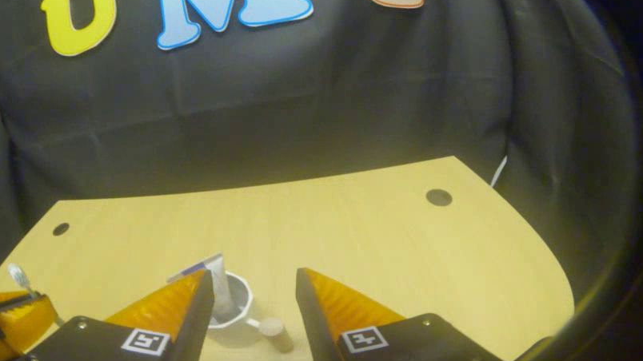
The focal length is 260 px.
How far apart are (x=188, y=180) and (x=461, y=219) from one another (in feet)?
2.076

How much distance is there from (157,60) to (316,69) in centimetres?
36.7

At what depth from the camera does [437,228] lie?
0.422 m

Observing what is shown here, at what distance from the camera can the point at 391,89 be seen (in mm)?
555

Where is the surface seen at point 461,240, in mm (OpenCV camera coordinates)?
(248, 117, 389)

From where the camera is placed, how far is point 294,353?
0.246 m

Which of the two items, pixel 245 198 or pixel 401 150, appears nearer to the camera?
pixel 245 198

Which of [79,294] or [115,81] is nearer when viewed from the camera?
[79,294]

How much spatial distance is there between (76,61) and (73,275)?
627 mm

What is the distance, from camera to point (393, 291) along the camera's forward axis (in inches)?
12.76

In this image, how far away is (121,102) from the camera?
0.467m

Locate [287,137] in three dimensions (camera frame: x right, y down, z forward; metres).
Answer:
(-0.076, -0.110, 0.576)

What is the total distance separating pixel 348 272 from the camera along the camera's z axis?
0.361 meters

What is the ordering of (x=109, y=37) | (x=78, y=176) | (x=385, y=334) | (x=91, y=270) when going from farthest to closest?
(x=78, y=176) → (x=109, y=37) → (x=91, y=270) → (x=385, y=334)

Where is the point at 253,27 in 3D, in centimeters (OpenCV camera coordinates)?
(-12.2, -36.6, 44.1)

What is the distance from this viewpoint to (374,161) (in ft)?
2.102

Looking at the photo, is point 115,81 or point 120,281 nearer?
point 120,281

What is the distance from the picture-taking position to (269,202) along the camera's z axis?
1.684 ft

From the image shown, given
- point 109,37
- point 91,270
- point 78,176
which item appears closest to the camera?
point 91,270

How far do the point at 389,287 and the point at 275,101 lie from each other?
0.461 meters

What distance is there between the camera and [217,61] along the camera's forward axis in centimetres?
46.7

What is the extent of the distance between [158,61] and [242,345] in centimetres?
64.3

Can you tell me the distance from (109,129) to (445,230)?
31.97 inches
